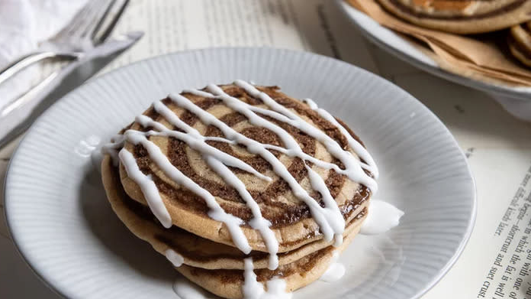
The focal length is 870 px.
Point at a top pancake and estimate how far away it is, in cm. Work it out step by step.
Location: (261, 190)
Opposite edges: (119, 165), (368, 190)
Apparent size = sqrt((368 - 119)^2 + (190 - 165)^2) = 250 px
Actual size ≈ 10.8 cm
Depth = focal length * actual size / apparent size = 870 * 10.8 / 250 = 37.6 cm
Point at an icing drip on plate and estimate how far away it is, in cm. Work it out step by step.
Location: (381, 218)
Opposite edges: (359, 231), (397, 208)
Apparent size = sqrt((397 - 359)^2 + (231 - 208)^2) = 44 px
Actual size ≈ 2.1 cm
Depth = focal length * actual size / apparent size = 870 * 2.1 / 44 = 41.5 cm
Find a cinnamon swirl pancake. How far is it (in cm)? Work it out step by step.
Location: (241, 186)
Opposite edges: (104, 167), (367, 204)
Apparent size = sqrt((367 - 104)^2 + (204 - 167)^2) = 266 px
Actual size ≈ 11.5 cm
Depth = focal length * actual size / apparent size = 870 * 11.5 / 266 = 37.6 cm
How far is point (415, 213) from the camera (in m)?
0.40
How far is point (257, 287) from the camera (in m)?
0.36
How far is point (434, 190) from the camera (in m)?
0.40
